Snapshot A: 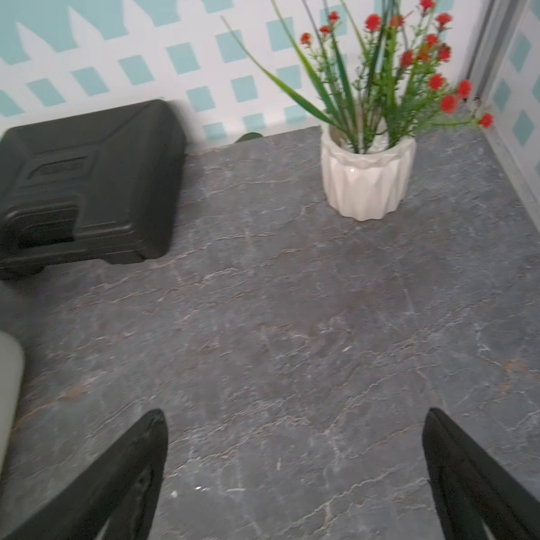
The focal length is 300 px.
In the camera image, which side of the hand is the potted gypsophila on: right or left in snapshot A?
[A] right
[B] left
A
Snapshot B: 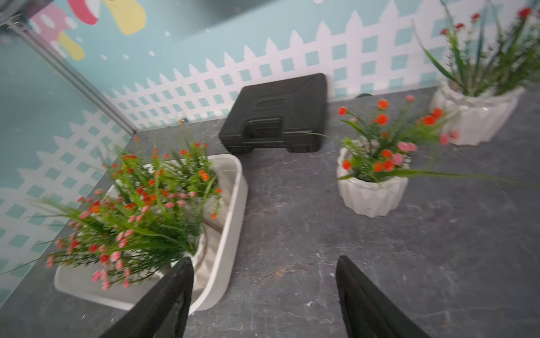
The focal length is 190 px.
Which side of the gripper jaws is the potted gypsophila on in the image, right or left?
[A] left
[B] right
B
